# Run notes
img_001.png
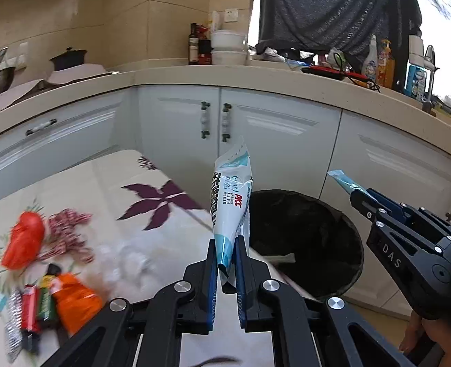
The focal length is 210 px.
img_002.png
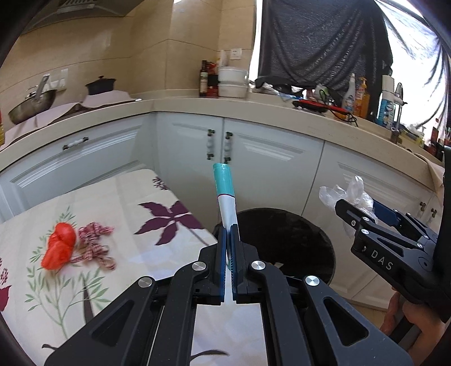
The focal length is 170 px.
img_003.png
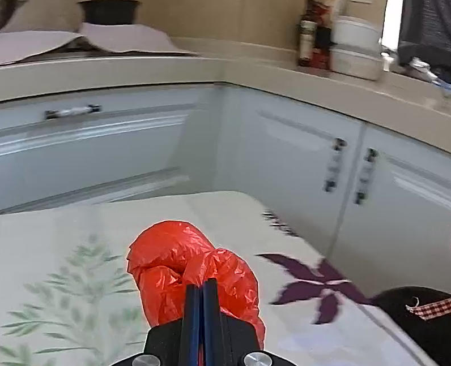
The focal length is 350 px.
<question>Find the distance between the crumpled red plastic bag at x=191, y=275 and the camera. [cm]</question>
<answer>12.7 centimeters</answer>
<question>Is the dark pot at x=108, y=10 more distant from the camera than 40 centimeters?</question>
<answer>yes</answer>
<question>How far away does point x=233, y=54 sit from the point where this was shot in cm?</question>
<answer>98.3 centimeters</answer>
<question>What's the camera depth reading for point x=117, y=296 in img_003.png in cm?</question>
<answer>29.7 centimeters</answer>
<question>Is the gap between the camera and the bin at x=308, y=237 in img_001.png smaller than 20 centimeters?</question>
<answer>no</answer>
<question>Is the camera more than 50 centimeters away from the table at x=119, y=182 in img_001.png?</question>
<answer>no</answer>
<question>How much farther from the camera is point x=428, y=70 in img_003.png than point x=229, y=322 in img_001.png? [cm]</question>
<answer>79.5 centimeters</answer>
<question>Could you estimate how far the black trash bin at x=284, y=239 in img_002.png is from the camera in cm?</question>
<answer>43.8 centimeters</answer>
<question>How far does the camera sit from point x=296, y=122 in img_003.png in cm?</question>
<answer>76.5 centimeters</answer>
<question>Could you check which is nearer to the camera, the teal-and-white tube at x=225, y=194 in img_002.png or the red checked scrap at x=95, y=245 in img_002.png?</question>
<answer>the teal-and-white tube</answer>
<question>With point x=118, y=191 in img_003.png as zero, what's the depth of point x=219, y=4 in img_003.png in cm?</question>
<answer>19.8 centimeters</answer>
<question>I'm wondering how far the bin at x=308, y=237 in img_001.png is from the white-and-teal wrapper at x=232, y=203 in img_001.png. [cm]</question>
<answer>36.0 centimeters</answer>
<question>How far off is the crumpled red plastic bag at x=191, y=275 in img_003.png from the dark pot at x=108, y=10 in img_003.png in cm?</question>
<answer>94.4 centimeters</answer>
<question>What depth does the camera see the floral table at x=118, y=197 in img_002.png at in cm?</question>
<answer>31.7 centimeters</answer>
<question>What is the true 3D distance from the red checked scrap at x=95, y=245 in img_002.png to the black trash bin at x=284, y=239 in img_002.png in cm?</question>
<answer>43.0 centimeters</answer>
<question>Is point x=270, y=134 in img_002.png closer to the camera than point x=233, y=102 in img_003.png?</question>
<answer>yes</answer>
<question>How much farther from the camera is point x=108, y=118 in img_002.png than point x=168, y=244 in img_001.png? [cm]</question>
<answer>31.1 centimeters</answer>
